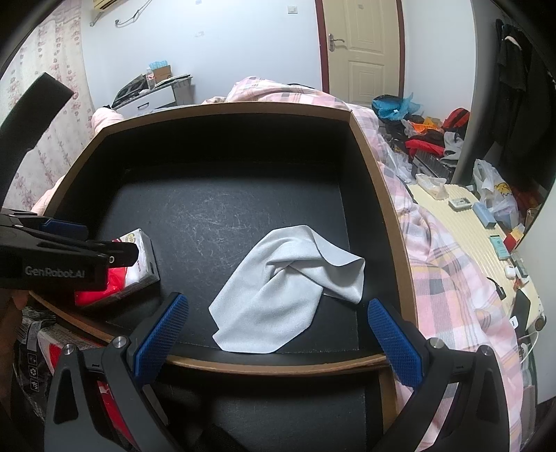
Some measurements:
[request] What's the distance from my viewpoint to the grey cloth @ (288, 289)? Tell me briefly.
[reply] Around 17.3 cm.
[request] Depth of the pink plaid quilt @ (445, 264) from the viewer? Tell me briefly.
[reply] 16.4 cm, roughly.
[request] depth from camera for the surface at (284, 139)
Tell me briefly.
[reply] Roughly 23.0 cm from the viewpoint.
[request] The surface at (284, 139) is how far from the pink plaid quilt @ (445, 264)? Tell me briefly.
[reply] Estimated: 22.3 cm.
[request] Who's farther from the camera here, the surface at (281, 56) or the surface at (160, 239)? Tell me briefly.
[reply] Farther: the surface at (281, 56)
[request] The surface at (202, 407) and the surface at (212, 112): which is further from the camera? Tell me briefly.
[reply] the surface at (212, 112)
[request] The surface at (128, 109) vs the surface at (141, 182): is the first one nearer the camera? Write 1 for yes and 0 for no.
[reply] 0
